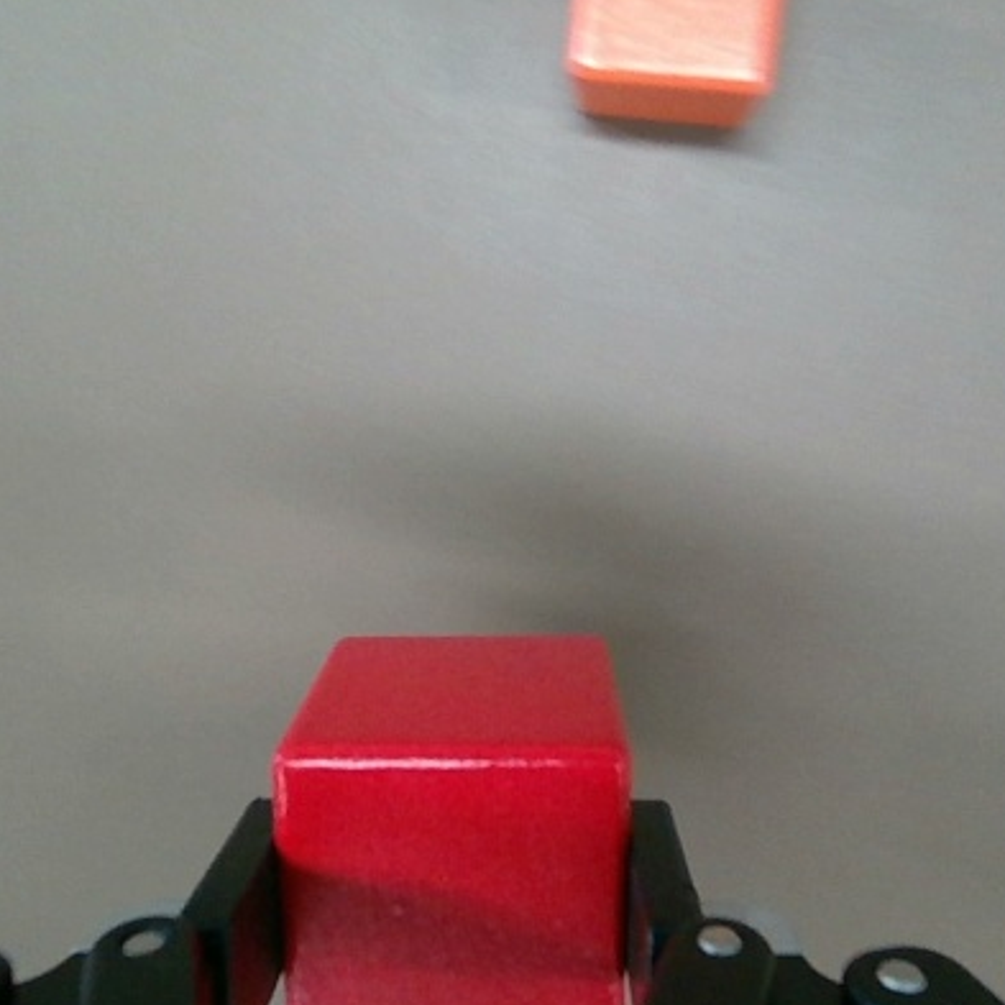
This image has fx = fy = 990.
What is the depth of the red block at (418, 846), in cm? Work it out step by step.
Actual size ≈ 4.7 cm
Opposite edges: (280, 846), (625, 846)
Apparent size = 625 − 280 = 345 px
Distance from the camera = focal length × actual size ÷ apparent size = 990 × 4.7 ÷ 345 = 13.5 cm
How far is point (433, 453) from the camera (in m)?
0.319
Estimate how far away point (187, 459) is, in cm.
32.8
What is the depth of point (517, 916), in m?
0.136
